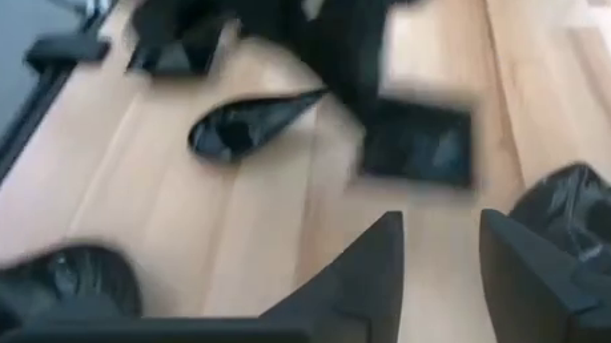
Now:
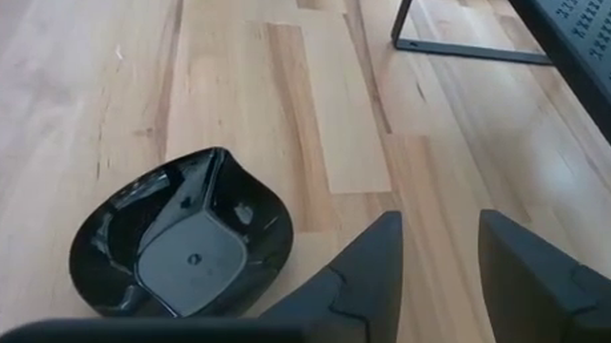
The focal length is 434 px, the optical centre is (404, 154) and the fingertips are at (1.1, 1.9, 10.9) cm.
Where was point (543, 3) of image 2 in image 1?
out of view
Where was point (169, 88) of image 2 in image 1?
[504, 100]
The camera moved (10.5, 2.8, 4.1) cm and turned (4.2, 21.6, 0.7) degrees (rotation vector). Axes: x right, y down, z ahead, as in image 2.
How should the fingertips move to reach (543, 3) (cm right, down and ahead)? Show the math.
In image 1: out of view, so can't triangulate
Estimated depth ≈ 21.0 cm
Right of the camera = (x - centre x) * depth / focal length = (543 - 404) * 21.0 / 434 = 6.7 cm
Down from the camera = (y - centre y) * depth / focal length = (3 - 154) * 21.0 / 434 = -7.3 cm
Offset = (right, down, depth) - fingertips = (6.7, -7.3, 21.0) - (1.1, 1.9, 10.9) = (5.6, -9.2, 10.1) cm
Between the fingers? no
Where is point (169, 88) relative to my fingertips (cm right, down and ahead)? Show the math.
In image 1: (504, 100)
Lens distortion: small
Without the rotation = (504, 100) rotated by (-4.2, -21.6, -0.7) degrees = (338, 133)
Shift in x = 338 - 169 = 169 px
Pixels from centre = 338 - 404 = -66 px
Depth = (focal length * move right - pixels from centre * move ahead) / shift = (434 * 10.5 - (-66) * 4.1) / 169 = (4557 - (-270.6)) / 169 = 4827.6 / 169 = 28.6 cm
Right of the camera = (x - centre x) * depth / focal length = (169 - 404) * 28.6 / 434 = -15.5 cm
Down from the camera = (y - centre y) * depth / focal length = (88 - 154) * 28.6 / 434 = -4.3 cm
Offset = (right, down, depth) - fingertips = (-15.5, -4.3, 28.6) - (1.1, 1.9, 10.9) = (-16.6, -6.2, 17.7) cm
Between the fingers? no
